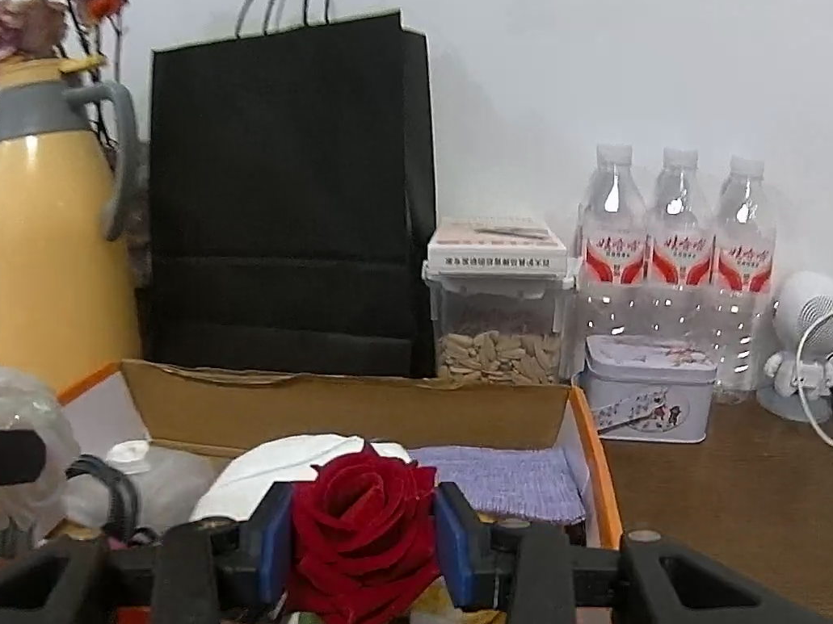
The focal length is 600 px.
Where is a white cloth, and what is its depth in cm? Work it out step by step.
Pixel: (289, 458)
Edges: (192, 517), (332, 434)
Span in the image = √((332 − 192)² + (517 − 434)²) = 163 px
Actual span ≈ 7.6 cm
Depth = focal length × actual span / span in the image = 600 × 7.6 / 163 = 28.0 cm
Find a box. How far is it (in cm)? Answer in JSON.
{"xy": [648, 389], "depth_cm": 41.4}
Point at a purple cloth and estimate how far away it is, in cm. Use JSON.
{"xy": [527, 483], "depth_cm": 26.6}
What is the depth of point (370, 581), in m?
0.125
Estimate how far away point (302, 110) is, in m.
0.458
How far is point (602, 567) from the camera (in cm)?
8.7
